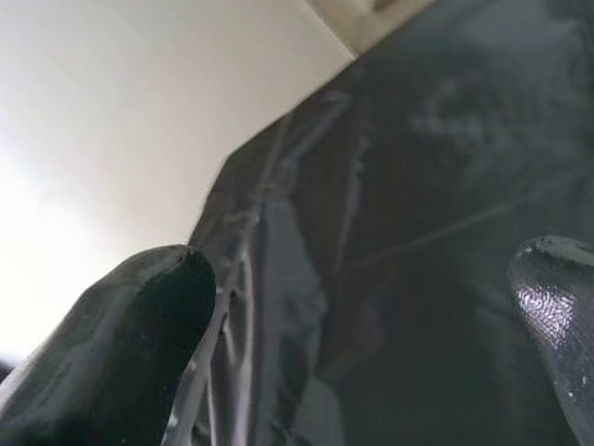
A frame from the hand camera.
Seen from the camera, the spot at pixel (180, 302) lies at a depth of 0.08m.
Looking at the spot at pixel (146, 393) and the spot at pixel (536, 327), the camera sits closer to the spot at pixel (146, 393).
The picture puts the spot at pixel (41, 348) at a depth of 0.06m.
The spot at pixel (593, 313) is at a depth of 0.07m.
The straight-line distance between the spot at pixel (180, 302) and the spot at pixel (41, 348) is 0.02m.
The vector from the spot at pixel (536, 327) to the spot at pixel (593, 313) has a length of 0.02m.
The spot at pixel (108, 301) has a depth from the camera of 0.07m.
